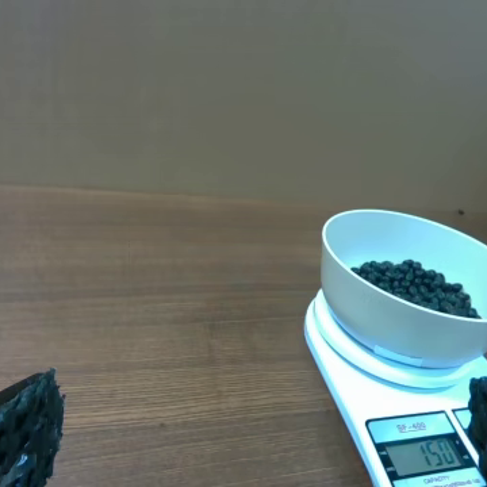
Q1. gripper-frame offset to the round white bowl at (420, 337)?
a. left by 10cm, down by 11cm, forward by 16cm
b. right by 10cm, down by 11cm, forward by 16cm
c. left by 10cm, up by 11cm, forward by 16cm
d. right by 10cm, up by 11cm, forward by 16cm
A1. b.

